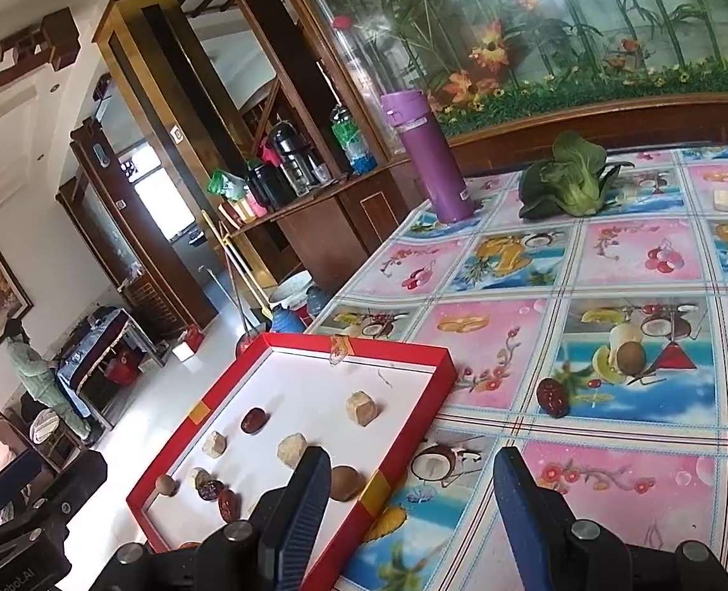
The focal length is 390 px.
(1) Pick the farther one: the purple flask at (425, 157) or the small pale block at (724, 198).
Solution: the purple flask
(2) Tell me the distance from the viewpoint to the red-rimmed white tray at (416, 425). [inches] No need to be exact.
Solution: 10 inches
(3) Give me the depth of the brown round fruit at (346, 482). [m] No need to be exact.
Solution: 0.24 meters
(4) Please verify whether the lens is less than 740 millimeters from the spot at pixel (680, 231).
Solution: yes
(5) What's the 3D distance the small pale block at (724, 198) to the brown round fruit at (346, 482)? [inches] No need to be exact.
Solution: 19 inches
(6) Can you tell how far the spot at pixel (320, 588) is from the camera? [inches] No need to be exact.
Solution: 7 inches
